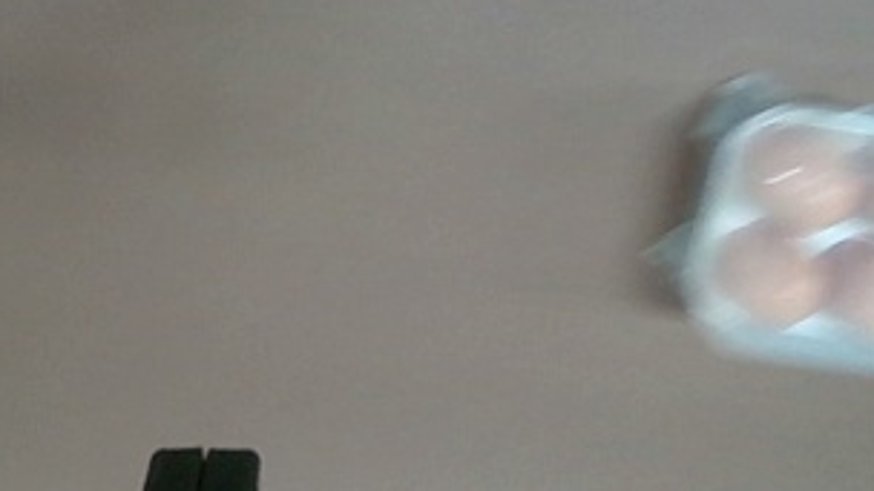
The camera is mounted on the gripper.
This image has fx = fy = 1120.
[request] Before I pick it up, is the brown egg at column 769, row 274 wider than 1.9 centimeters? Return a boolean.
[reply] true
